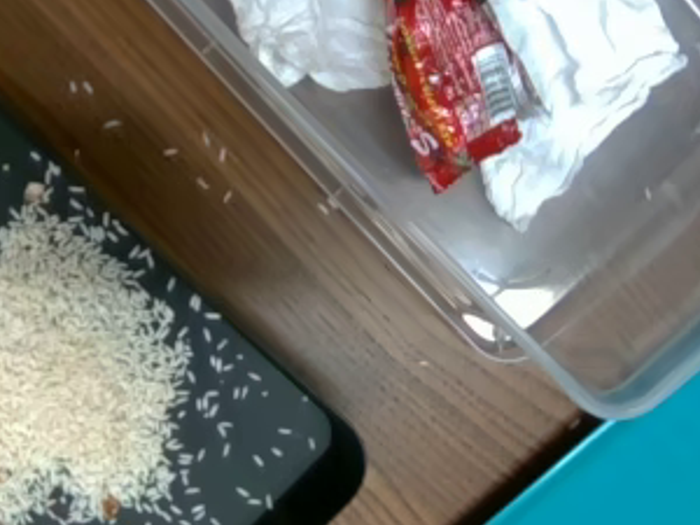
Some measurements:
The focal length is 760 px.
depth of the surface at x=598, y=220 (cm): 37
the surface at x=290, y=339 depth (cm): 36
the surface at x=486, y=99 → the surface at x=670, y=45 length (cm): 9
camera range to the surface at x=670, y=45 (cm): 35
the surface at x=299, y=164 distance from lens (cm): 35
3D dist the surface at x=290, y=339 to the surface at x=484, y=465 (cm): 12
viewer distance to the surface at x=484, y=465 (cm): 38
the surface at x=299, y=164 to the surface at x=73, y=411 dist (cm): 16
